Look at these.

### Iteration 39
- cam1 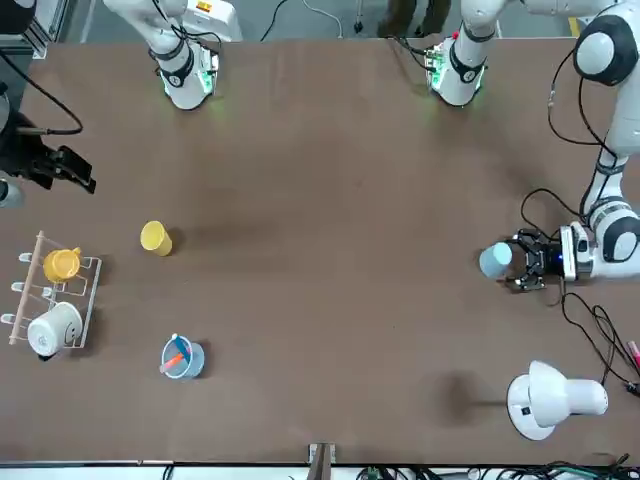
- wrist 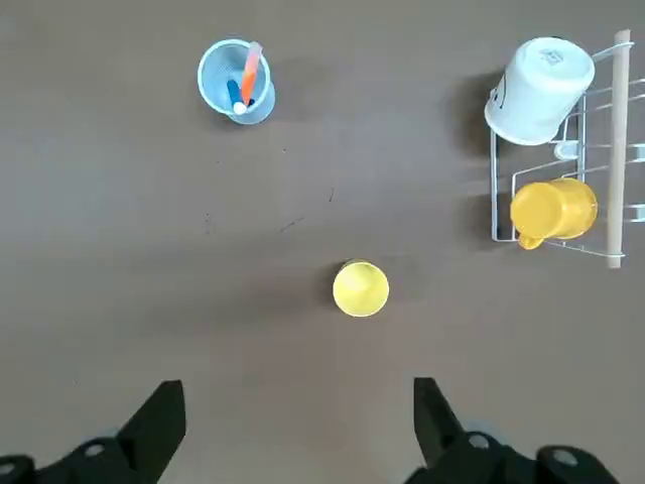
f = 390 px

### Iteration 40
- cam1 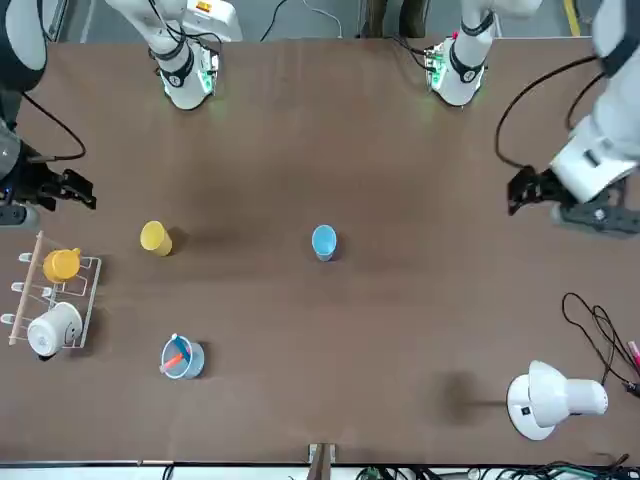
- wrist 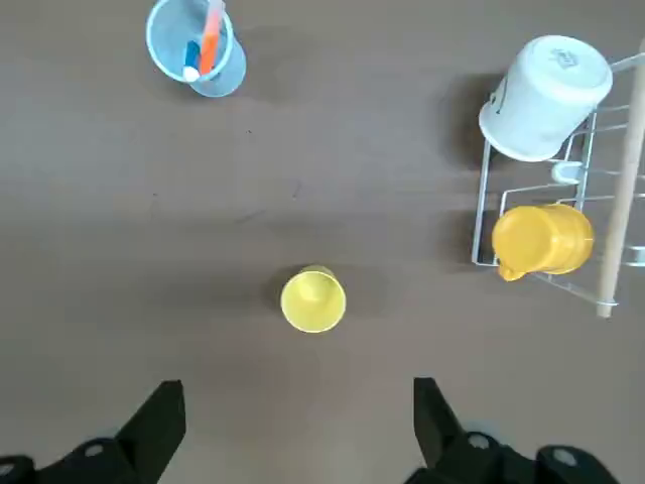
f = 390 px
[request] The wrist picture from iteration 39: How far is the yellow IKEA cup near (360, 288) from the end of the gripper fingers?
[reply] 392 millimeters.

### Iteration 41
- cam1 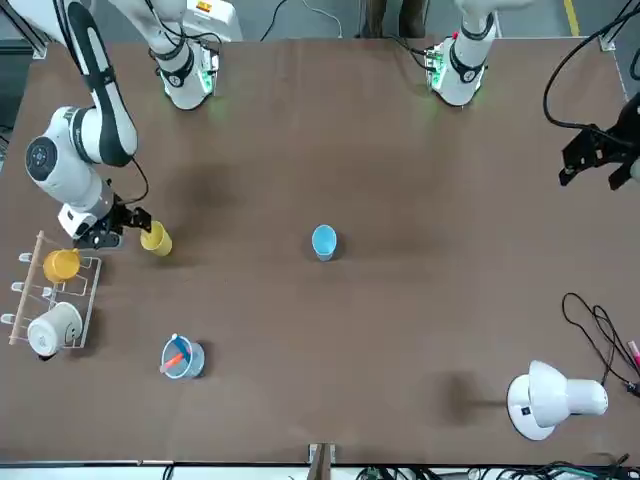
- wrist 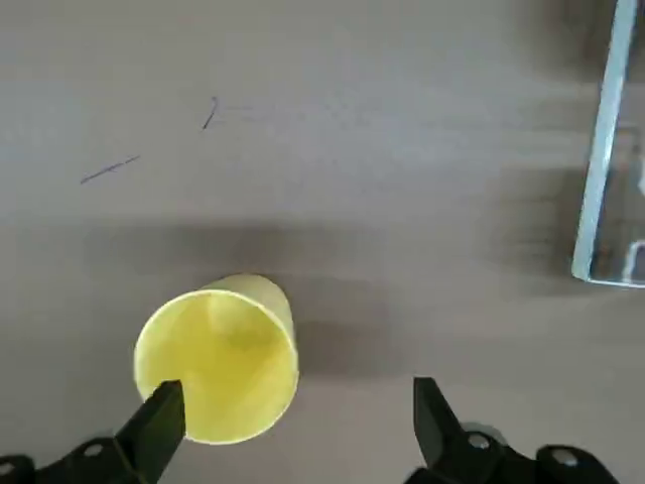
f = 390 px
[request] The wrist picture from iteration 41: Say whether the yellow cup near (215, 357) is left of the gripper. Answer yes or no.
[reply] yes
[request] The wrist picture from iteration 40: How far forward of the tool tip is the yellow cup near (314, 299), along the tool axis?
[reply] It's 322 millimeters.
